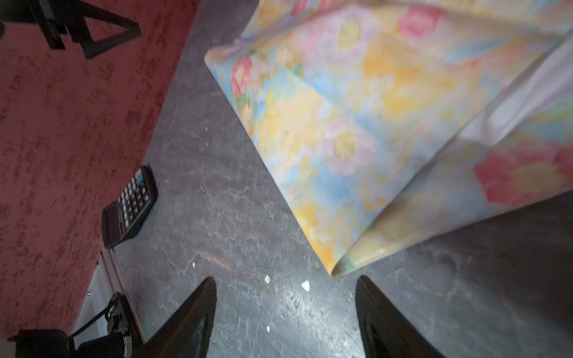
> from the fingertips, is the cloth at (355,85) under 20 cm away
yes
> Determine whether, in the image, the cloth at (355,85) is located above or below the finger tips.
above
